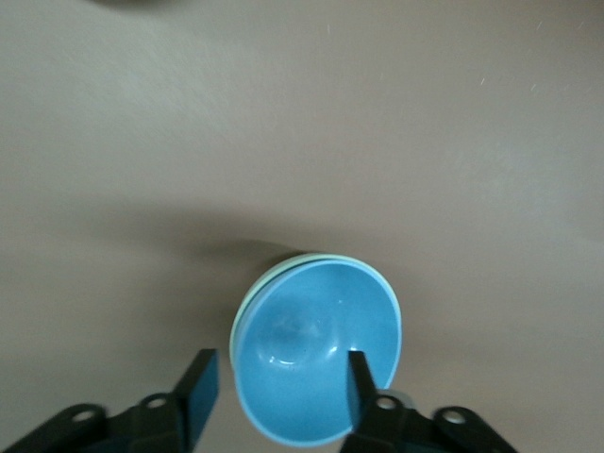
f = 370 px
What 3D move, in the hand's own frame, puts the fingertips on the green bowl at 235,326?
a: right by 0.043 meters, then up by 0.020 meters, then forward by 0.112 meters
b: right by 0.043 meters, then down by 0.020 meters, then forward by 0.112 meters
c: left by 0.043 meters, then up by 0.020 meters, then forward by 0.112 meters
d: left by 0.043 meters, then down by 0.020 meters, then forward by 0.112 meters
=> d: left by 0.043 meters, then down by 0.020 meters, then forward by 0.112 meters
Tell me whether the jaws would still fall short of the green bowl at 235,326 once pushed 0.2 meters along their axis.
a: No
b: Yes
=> a: No
